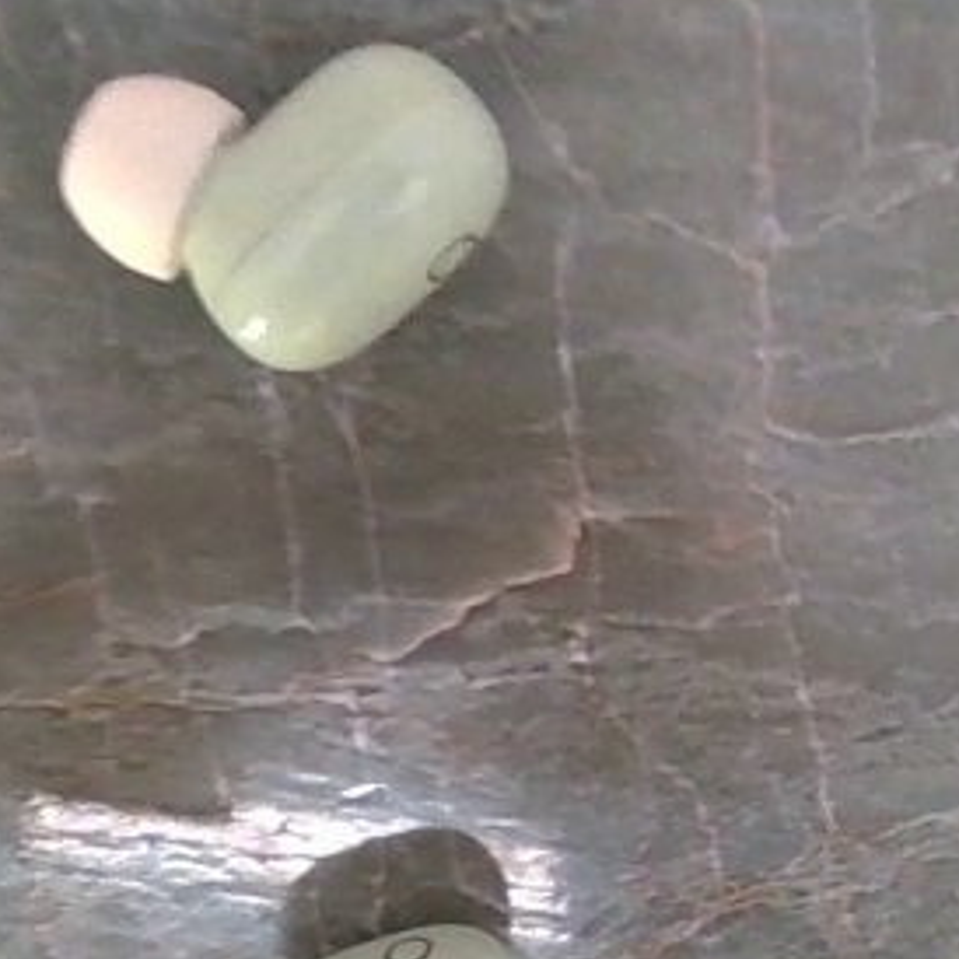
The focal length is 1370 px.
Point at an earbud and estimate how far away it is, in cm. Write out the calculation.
Location: (313, 222)
Edges: (161, 77), (443, 279)
Apparent size = sqrt((443 - 161)^2 + (279 - 77)^2) = 347 px
Real size ≈ 2.2 cm
Distance from the camera = focal length * real size / apparent size = 1370 * 2.2 / 347 = 8.7 cm
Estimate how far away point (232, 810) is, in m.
0.114
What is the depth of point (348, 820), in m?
0.115
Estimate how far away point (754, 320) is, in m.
0.099
